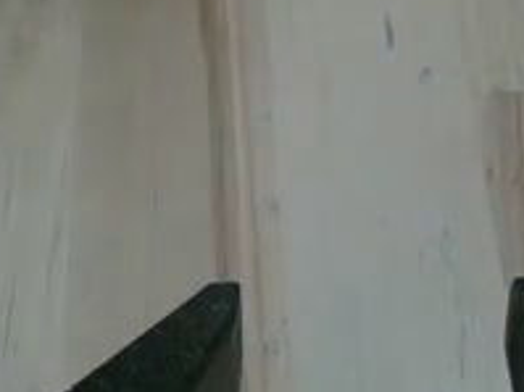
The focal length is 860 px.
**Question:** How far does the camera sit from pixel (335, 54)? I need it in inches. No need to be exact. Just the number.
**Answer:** 8

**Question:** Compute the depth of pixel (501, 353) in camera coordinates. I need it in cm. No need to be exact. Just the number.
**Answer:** 16

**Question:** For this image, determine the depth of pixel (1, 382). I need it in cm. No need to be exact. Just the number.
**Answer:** 17

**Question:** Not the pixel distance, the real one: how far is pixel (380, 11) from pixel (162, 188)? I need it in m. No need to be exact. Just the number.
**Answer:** 0.07

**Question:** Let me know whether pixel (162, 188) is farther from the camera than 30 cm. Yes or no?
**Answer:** No

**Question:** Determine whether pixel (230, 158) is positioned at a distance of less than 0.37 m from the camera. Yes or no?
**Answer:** Yes

